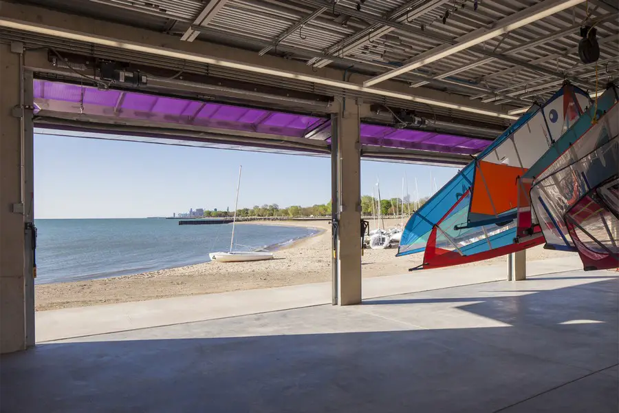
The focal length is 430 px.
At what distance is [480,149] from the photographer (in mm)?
9453

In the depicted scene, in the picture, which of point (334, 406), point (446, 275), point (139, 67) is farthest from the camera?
point (446, 275)

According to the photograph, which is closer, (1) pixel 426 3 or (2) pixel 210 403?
(2) pixel 210 403

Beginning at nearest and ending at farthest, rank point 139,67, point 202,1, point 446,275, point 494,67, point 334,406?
point 334,406, point 202,1, point 139,67, point 494,67, point 446,275

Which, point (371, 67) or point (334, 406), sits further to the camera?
point (371, 67)

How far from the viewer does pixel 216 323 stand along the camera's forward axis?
18.6 ft

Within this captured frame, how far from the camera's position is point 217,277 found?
625 inches

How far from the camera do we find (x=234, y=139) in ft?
21.8

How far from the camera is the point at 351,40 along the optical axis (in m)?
4.88

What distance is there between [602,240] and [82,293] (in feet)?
45.1

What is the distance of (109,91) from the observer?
5.40 meters

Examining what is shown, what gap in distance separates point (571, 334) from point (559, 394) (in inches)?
80.8

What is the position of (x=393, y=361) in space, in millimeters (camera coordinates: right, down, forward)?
(808, 1492, 4121)

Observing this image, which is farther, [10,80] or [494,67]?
[494,67]

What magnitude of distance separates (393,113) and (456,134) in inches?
80.2

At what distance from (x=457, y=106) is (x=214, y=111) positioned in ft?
12.7

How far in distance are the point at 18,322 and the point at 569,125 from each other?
236 inches

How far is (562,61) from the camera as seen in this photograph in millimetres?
5992

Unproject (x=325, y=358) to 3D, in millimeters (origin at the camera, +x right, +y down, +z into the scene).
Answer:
(160, 1504, 4230)

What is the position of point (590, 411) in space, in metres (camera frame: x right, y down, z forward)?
(1.94, 1.42, 2.95)

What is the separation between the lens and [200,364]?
13.3 feet

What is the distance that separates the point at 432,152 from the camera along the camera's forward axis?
8.44 metres

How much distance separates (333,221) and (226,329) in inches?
92.3
